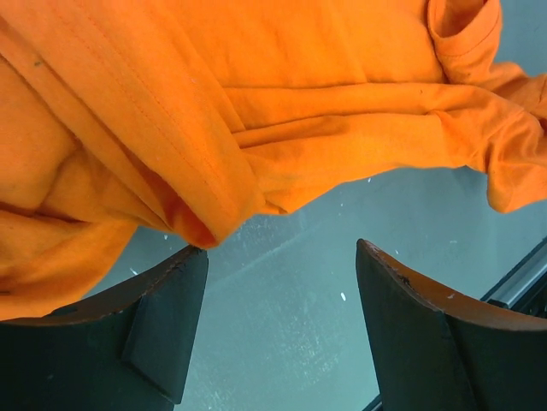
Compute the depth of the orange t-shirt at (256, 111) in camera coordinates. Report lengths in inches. roughly 7.2 in
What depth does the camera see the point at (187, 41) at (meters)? roughly 0.144 m
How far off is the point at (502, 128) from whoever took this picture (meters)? roughly 0.243 m
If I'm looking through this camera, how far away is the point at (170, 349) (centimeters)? roughly 10.3 cm
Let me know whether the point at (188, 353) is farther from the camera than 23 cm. nope
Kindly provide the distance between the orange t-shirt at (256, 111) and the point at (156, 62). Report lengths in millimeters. roughly 69 mm
